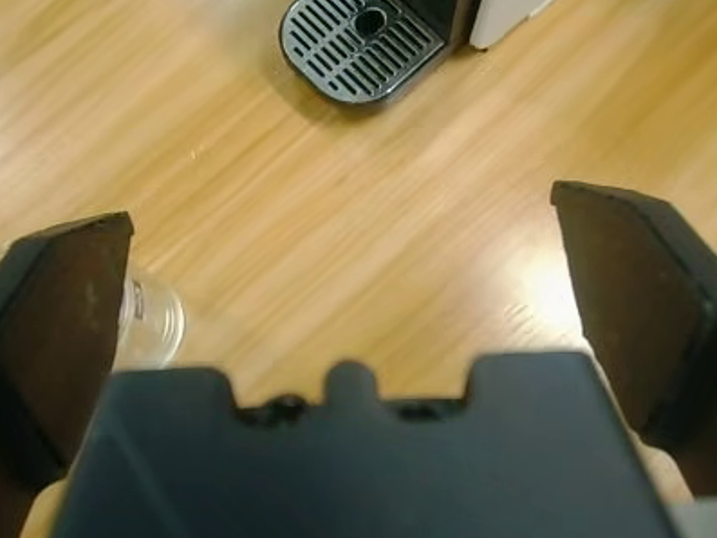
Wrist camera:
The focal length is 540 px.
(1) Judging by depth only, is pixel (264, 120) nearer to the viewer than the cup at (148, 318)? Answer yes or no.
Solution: No.
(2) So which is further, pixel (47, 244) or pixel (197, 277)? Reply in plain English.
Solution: pixel (197, 277)
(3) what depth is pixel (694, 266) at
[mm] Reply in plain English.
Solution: Roughly 79 millimetres.
